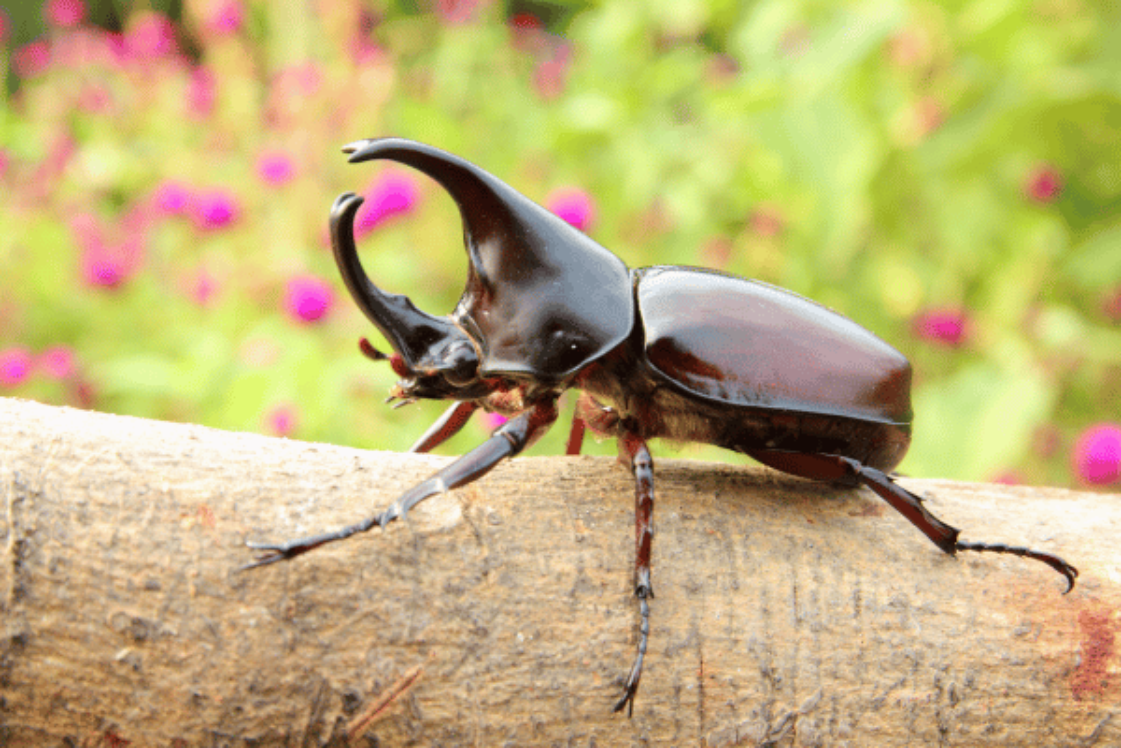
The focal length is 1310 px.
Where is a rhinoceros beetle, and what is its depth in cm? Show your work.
Position in the image: (630, 363)
Opposite edges: (344, 279), (1073, 571)
Size in pixels = sqrt((1073 - 344)^2 + (571 - 279)^2) = 785 px
Physical size ≈ 7.4 cm
Depth = focal length * physical size / size in pixels = 1310 * 7.4 / 785 = 12.3 cm
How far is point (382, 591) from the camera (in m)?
0.10
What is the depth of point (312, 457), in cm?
11.1
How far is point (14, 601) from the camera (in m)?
0.10
